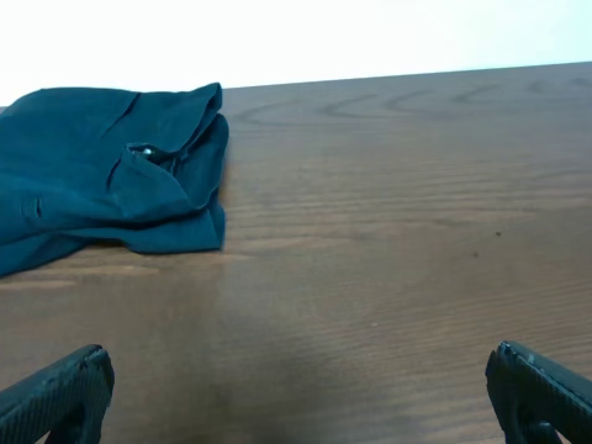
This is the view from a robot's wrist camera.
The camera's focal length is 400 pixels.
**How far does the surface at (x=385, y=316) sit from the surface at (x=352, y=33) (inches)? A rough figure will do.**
18 inches.

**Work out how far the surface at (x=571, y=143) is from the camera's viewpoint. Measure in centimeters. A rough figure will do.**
47 centimeters.

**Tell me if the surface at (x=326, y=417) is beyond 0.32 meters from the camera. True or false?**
False.

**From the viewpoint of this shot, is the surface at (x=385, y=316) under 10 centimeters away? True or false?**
False.

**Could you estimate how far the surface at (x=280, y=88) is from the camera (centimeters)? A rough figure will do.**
59 centimeters.

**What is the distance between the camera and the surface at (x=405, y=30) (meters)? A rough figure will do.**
0.59 meters.

